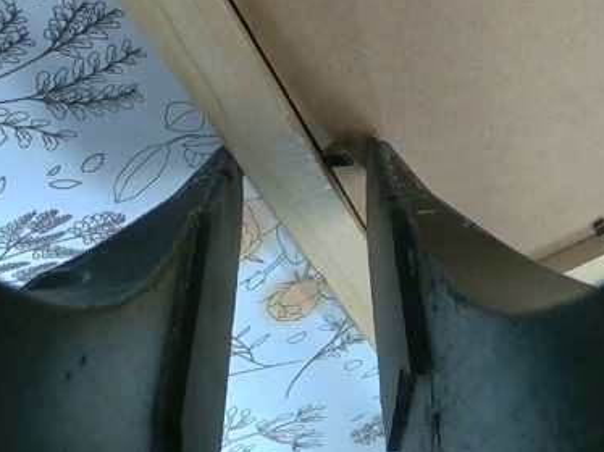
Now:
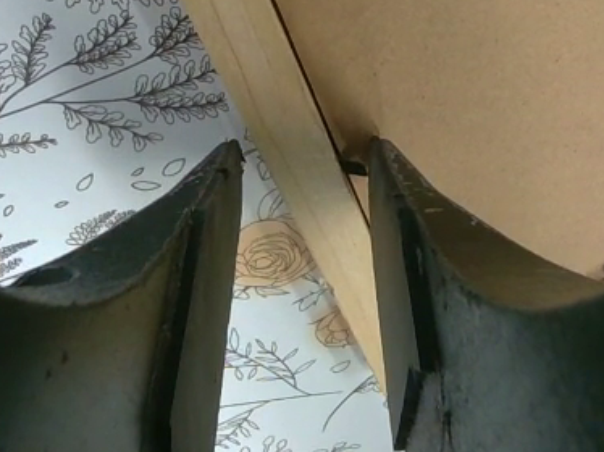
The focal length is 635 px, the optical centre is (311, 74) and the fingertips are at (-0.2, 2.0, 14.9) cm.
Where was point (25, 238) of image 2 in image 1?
out of view
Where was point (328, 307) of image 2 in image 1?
[277, 284]
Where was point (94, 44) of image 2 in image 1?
out of view
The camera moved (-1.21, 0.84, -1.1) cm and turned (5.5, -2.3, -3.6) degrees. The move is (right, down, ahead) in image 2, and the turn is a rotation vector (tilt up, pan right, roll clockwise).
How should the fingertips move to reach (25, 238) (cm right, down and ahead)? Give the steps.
In image 1: out of view, so can't triangulate
Depth ≈ 15.8 cm
Right of the camera = (x − centre x) × depth / focal length = (25 − 311) × 15.8 / 635 = -7.1 cm
Down from the camera = (y − centre y) × depth / focal length = (238 − 74) × 15.8 / 635 = 4.1 cm
From the fingertips = (right, down, depth) − fingertips = (-7.1, 4.1, 15.8) − (-0.2, 2.0, 14.9) = (-6.9, 2.1, 0.9) cm
Would the fingertips close on that exact spot? no
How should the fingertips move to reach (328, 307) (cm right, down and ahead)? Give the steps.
In image 1: (277, 284)
Lens distortion: small
With the camera's turn undone = (277, 284) rotated by (-5.5, 2.3, 3.6) degrees = (286, 352)
Parallax in y = 352 − 307 = 45 px
Pixels from centre = 352 − 74 = 278 px
Depth = (focal length × move down − pixels from centre × move ahead) / parallax = (635 × 0.84 − 278 × (-1.1)) / 45 = (533.4 − (-305.8)) / 45 = 839.2 / 45 = 18.6 cm
Right of the camera = (x − centre x) × depth / focal length = (328 − 311) × 18.6 / 635 = 0.5 cm
Down from the camera = (y − centre y) × depth / focal length = (307 − 74) × 18.6 / 635 = 6.8 cm
From the fingertips = (right, down, depth) − fingertips = (0.5, 6.8, 18.6) − (-0.2, 2.0, 14.9) = (0.7, 4.8, 3.7) cm
Would the fingertips close on that exact spot? no
